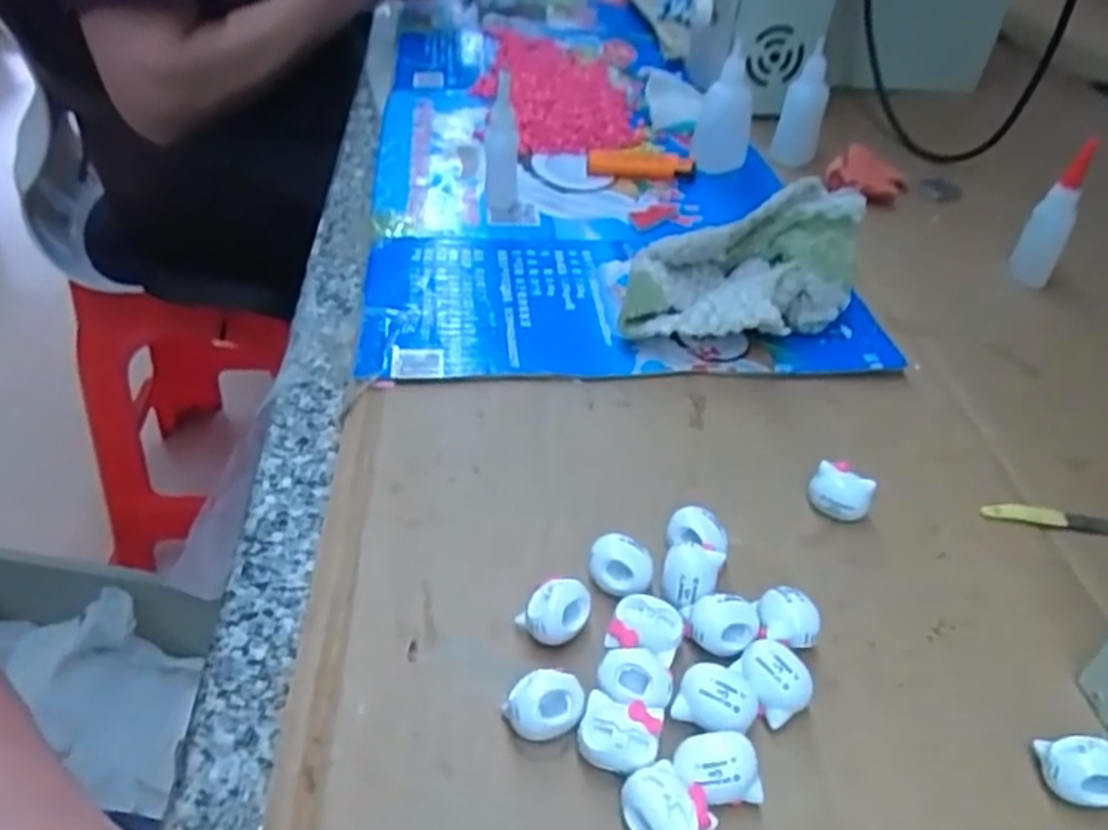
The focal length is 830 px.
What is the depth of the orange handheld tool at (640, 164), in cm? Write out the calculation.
Opposite edges: (586, 162), (695, 166)
Physical size across the view ≈ 8.0 cm
Size in pixels = √((695 − 586)² + (166 − 162)²) = 109 px
Depth = focal length × physical size / size in pixels = 830 × 8.0 / 109 = 60.9 cm
